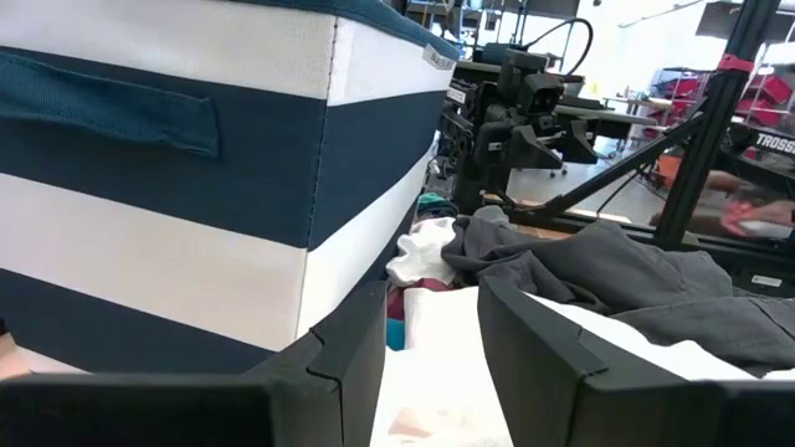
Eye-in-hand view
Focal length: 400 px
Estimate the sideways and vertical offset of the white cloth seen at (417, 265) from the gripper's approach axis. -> 0.7 centimetres to the right and 12.6 centimetres down
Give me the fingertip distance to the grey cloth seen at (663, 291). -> 36.6 centimetres
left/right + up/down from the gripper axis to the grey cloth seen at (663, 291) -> 24.0 centimetres to the right and 13.2 centimetres down
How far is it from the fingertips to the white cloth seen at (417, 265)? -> 31.5 centimetres
